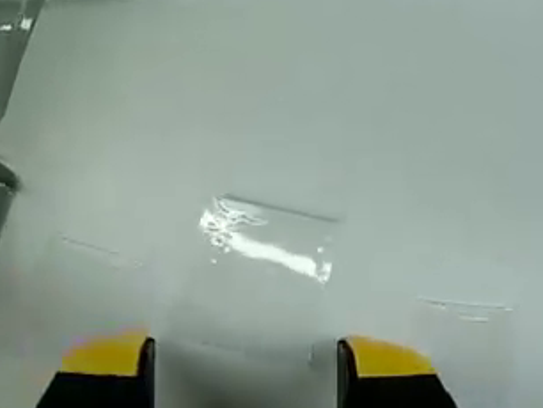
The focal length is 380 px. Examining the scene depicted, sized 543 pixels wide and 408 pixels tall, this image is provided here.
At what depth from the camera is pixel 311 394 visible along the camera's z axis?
0.125m

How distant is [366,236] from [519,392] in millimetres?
103

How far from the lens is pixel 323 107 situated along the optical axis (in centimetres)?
15.7

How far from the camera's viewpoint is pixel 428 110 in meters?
0.157

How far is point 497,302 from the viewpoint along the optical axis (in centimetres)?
13.3

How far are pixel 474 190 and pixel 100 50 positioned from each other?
0.194 m

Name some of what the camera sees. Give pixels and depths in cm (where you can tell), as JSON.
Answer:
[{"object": "flat transparent divider", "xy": [267, 258]}, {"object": "white bench", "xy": [488, 9], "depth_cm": 17.7}]

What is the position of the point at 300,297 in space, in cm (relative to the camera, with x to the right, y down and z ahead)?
(1.1, 3.5, 13.6)

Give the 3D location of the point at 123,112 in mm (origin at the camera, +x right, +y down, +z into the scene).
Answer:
(-67, -41, 157)

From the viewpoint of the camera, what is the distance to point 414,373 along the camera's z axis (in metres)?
0.089

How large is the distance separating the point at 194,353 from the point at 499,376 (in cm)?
12.6

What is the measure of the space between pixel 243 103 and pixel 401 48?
0.084 m

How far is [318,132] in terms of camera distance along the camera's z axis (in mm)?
154

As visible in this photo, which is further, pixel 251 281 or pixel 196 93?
pixel 196 93

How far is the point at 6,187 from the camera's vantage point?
0.453 feet

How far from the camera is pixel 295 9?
17.3 centimetres

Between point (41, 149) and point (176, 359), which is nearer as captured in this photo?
point (176, 359)
